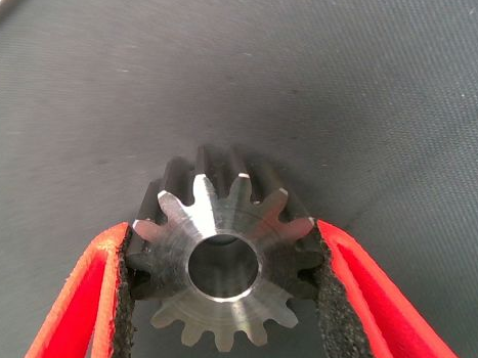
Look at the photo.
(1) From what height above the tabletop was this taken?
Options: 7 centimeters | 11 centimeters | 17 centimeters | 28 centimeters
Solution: 11 centimeters
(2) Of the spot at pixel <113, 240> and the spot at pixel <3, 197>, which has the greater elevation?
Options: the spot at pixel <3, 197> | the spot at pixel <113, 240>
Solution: the spot at pixel <113, 240>
